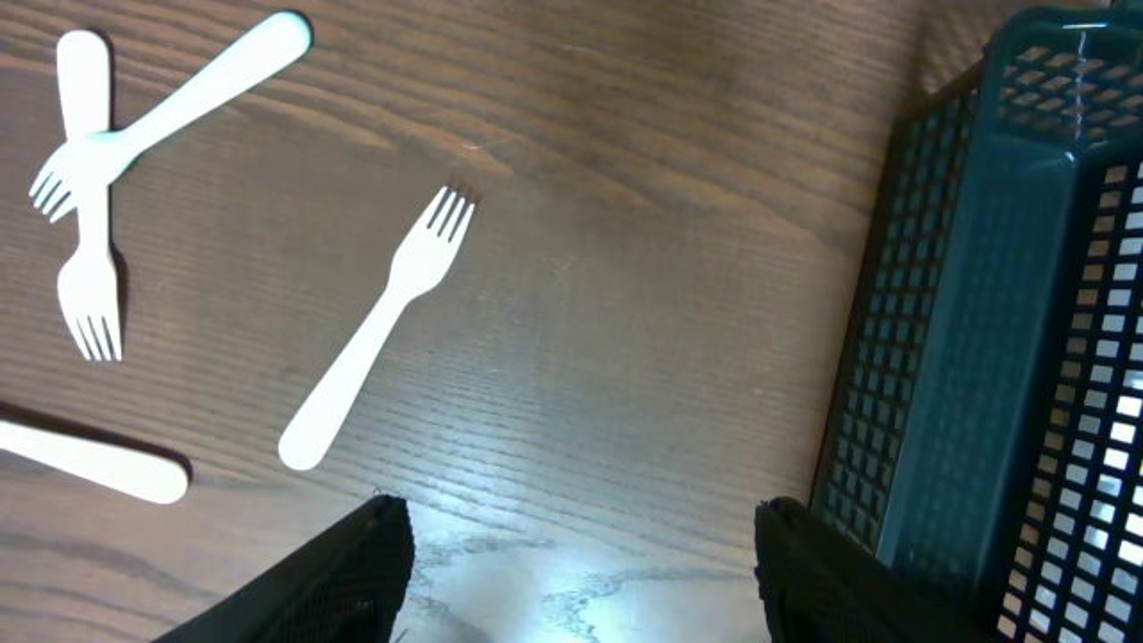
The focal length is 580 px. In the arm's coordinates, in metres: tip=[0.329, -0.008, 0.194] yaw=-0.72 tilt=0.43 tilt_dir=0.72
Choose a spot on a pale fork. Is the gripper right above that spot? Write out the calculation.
Pale fork: pixel (90, 161)
Going straight down, the gripper lands at: (549, 375)
Offset right in the image ≈ -0.221 m
Offset up in the image ≈ 0.104 m
Image right, in the arm's axes = (cos(yaw), sin(yaw)) = (cos(-0.72), sin(-0.72)) = (0.752, -0.659)
Image up, in the arm's axes = (-sin(yaw), cos(yaw)) = (0.659, 0.752)
Move = offset right × image right + offset up × image up = -0.221 × (0.752, -0.659) + 0.104 × (0.659, 0.752) = (-0.098, 0.224) m
New position = tip + move = (0.329, -0.008) + (-0.098, 0.224) = (0.231, 0.216) m
Length of the move = √((-0.098)² + 0.224²) = 0.244 m
Lined up (within 0.02 m)? 0.244 ≥ 0.02, so no
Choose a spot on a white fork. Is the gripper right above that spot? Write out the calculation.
White fork: pixel (425, 252)
Going straight down, the gripper lands at: (549, 375)
Offset right in the image ≈ -0.063 m
Offset up in the image ≈ 0.062 m
Image right, in the arm's axes = (cos(yaw), sin(yaw)) = (cos(-0.72), sin(-0.72)) = (0.752, -0.659)
Image up, in the arm's axes = (-sin(yaw), cos(yaw)) = (0.659, 0.752)
Move = offset right × image right + offset up × image up = -0.063 × (0.752, -0.659) + 0.062 × (0.659, 0.752) = (-0.007, 0.088) m
New position = tip + move = (0.329, -0.008) + (-0.007, 0.088) = (0.322, 0.080) m
Length of the move = √((-0.007)² + 0.088²) = 0.088 m
Lined up (within 0.02 m)? 0.088 ≥ 0.02, so no
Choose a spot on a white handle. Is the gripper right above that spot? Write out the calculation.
White handle: pixel (315, 425)
Going straight down, the gripper lands at: (549, 375)
Offset right in the image ≈ -0.119 m
Offset up in the image ≈ -0.026 m
Image right, in the arm's axes = (cos(yaw), sin(yaw)) = (cos(-0.72), sin(-0.72)) = (0.752, -0.659)
Image up, in the arm's axes = (-sin(yaw), cos(yaw)) = (0.659, 0.752)
Move = offset right × image right + offset up × image up = -0.119 × (0.752, -0.659) + (-0.026) × (0.659, 0.752) = (-0.107, 0.059) m
New position = tip + move = (0.329, -0.008) + (-0.107, 0.059) = (0.222, 0.051) m
Length of the move = √((-0.107)² + 0.059²) = 0.122 m
Lined up (within 0.02 m)? 0.122 ≥ 0.02, so no
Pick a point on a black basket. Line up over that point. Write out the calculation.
Black basket: pixel (977, 483)
Going straight down, the gripper lands at: (549, 375)
Offset right in the image ≈ 0.230 m
Offset up in the image ≈ -0.055 m
Image right, in the arm's axes = (cos(yaw), sin(yaw)) = (cos(-0.72), sin(-0.72)) = (0.752, -0.659)
Image up, in the arm's axes = (-sin(yaw), cos(yaw)) = (0.659, 0.752)
Move = offset right × image right + offset up × image up = 0.230 × (0.752, -0.659) + (-0.055) × (0.659, 0.752) = (0.137, -0.193) m
New position = tip + move = (0.329, -0.008) + (0.137, -0.193) = (0.466, -0.201) m
Length of the move = √(0.137² + (-0.193)²) = 0.237 m
Lined up before moving (within 0.02 m)? 0.237 ≥ 0.02, so no
